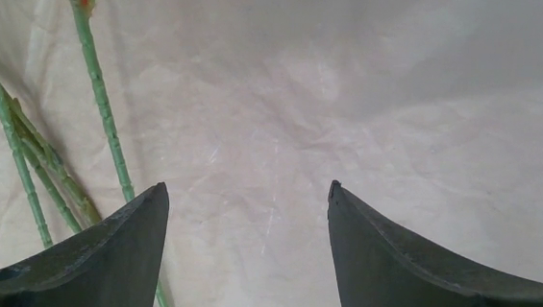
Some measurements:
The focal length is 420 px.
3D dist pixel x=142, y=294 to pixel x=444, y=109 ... 12.2 cm
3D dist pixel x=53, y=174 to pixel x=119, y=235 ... 14.8 cm
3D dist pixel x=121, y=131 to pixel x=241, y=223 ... 7.3 cm
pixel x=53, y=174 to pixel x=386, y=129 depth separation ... 5.1 cm
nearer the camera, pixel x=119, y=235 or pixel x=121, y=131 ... pixel x=119, y=235
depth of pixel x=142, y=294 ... 11.3 cm
